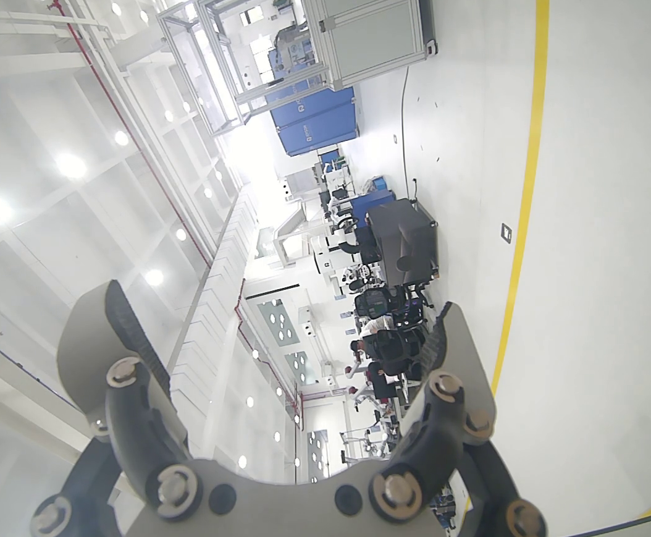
1. Between the spot at pixel [127, 127] and the spot at pixel [256, 131], what's closest to the camera?
spot at pixel [127, 127]
2. Which of these is closer to the viewer: the spot at pixel [542, 204] or the spot at pixel [562, 119]?
spot at pixel [562, 119]
3. Give the depth of the spot at pixel [575, 325] relative to the camera. Answer in metres. Number only.
1.4
4. the depth at the spot at pixel [408, 234]? Answer in metres. Number only.
3.2
